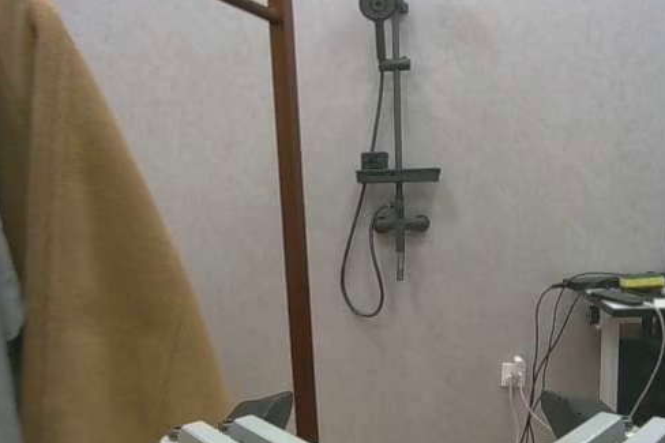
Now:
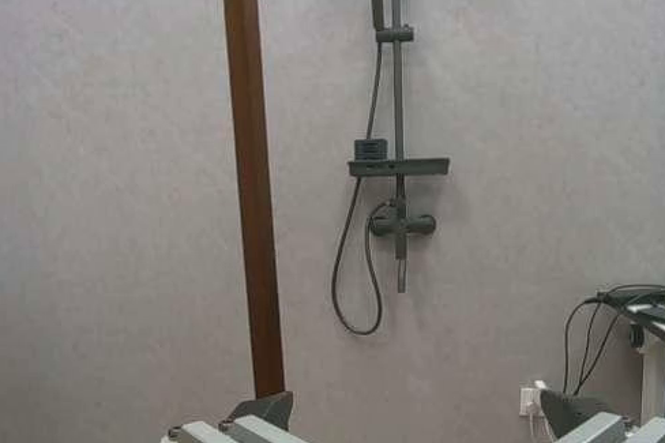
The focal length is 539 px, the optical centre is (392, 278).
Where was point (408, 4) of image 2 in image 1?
[405, 39]
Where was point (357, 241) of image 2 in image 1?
[363, 238]
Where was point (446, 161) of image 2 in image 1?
[437, 170]
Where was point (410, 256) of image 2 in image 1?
[408, 250]
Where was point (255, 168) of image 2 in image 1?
[293, 179]
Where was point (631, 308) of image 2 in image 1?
[587, 291]
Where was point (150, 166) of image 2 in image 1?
[186, 174]
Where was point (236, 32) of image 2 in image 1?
[280, 79]
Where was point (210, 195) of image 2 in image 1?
[237, 198]
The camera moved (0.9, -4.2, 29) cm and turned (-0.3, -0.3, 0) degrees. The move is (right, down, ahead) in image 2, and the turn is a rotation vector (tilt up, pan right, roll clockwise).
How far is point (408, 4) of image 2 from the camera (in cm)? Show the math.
Match in image 1: (405, 39)
Lens distortion: small
Corrected for the turn = (405, 39) rotated by (0.3, 0.3, 0) degrees = (408, 36)
Shift in y = 36 − 4 = 32 px
Pixels from centre = 36 − 278 = -242 px
Depth = (focal length × move down − pixels from centre × move ahead) ÷ shift = (539 × (-4.2) − (-242) × 29) ÷ 32 = (-2263.8 − (-7018)) ÷ 32 = 4754.2 ÷ 32 = 148.6 cm
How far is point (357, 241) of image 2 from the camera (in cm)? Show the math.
Match in image 1: (363, 238)
Lens distortion: small
Corrected for the turn = (363, 238) rotated by (0.3, 0.3, 0) degrees = (366, 235)
Shift in x = 366 − 357 = 9 px, too small to triangulate
Estimated depth ≈ 161.0 cm
